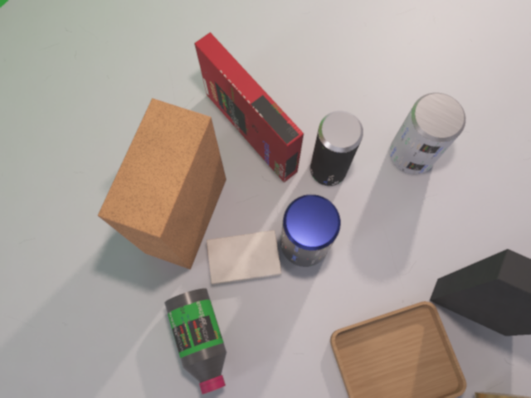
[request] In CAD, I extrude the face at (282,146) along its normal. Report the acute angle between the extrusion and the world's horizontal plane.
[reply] 1 deg
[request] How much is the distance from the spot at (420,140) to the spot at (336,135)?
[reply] 110 millimetres
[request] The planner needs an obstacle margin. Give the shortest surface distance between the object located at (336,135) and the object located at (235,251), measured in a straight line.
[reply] 93 millimetres
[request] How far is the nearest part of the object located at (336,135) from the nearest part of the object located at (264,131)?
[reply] 17 millimetres
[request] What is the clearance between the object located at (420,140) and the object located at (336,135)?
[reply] 63 millimetres
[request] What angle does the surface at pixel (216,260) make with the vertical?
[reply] 90 deg
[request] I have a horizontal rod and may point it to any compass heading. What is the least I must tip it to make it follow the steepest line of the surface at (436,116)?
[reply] 0 deg
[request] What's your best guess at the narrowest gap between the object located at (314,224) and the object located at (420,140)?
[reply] 138 millimetres
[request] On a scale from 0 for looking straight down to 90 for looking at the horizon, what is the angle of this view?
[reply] 17 deg
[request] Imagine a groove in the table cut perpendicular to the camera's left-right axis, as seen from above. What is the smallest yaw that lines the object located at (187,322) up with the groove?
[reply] 18 deg
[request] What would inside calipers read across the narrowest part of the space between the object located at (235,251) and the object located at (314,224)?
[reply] 5 millimetres
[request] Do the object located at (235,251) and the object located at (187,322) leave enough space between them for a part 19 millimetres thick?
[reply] No
